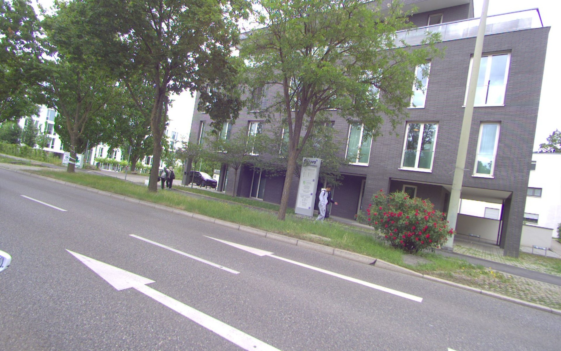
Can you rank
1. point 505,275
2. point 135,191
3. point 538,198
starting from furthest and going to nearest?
point 538,198 > point 135,191 > point 505,275

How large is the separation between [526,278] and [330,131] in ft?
34.2

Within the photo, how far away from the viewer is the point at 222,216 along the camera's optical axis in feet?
30.7

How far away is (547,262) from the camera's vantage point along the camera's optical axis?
44.6 feet

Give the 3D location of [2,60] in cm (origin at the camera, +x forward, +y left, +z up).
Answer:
(1722, 1668, 706)

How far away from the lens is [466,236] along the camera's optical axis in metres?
22.5

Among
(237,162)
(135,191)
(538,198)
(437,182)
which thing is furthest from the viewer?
(538,198)

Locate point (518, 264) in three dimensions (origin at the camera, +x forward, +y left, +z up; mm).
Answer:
(10622, -8724, -2887)

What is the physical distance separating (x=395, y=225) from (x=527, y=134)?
35.1 feet

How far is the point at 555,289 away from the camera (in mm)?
7131

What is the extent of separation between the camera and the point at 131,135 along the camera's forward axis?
1382 inches

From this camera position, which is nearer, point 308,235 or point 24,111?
point 308,235

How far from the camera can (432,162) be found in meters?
15.8

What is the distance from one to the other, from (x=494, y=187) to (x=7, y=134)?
75.5 m

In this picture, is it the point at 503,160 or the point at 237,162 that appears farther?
the point at 237,162

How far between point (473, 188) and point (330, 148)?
25.6 feet

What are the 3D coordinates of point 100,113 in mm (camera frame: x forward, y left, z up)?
(20410, 12821, 4770)

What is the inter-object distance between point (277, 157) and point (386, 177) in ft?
21.7

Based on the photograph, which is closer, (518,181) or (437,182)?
(518,181)

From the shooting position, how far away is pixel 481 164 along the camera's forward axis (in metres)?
14.5

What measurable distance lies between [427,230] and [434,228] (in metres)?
0.19

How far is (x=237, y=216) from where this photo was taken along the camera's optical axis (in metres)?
9.23

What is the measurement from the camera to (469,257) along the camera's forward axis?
1004 centimetres
